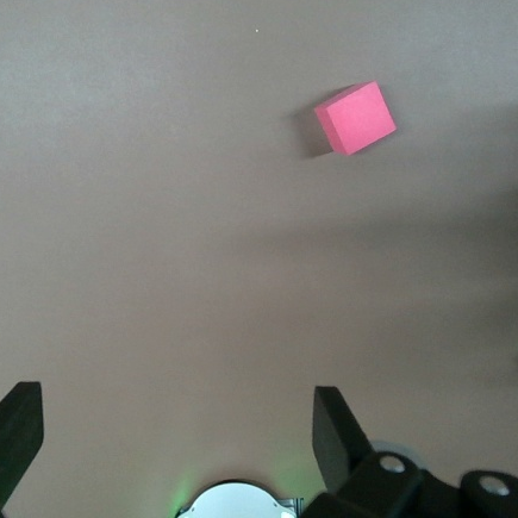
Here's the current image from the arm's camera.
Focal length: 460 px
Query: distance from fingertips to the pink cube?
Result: 424 mm.
